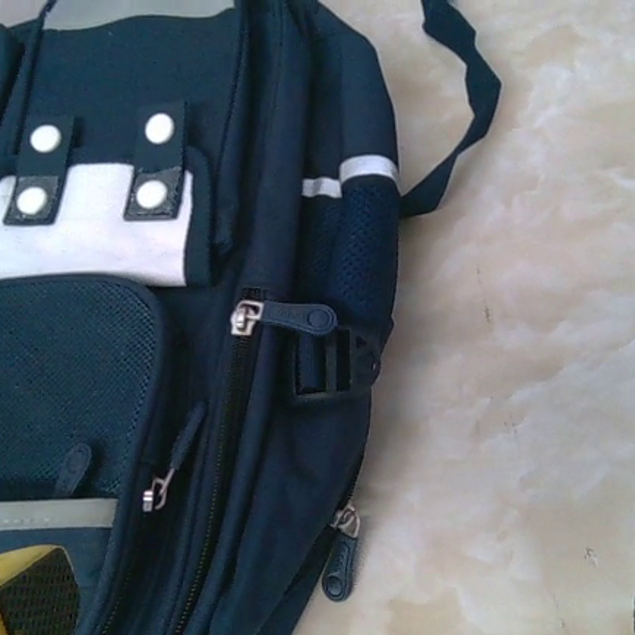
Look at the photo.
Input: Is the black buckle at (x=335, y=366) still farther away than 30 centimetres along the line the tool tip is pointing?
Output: no
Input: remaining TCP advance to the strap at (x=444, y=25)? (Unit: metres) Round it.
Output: 0.33 metres.
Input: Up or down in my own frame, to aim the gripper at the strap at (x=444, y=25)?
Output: To aim directly at the strap at (x=444, y=25), the end effector must shift, in its own frame, up.
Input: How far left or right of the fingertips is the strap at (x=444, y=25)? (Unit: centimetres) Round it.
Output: I'd say 6 centimetres to the right.
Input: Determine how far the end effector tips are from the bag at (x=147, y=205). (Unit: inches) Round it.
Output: The gap is 8 inches.
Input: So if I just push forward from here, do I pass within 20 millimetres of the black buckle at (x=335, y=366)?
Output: no
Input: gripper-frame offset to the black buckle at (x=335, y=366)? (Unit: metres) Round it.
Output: The gripper should go 0.01 metres to the left, 0.03 metres down and 0.14 metres forward.
